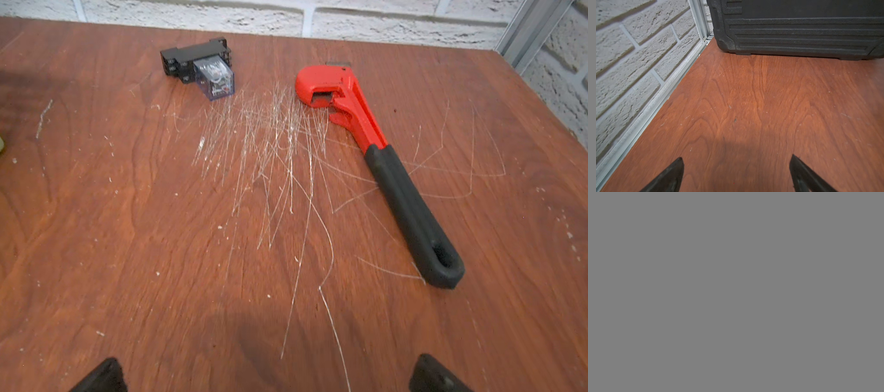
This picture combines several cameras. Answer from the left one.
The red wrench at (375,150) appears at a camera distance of 0.23 metres.
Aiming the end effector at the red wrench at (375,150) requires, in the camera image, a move up.
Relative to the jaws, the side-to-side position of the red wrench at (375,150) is 0.09 metres right.
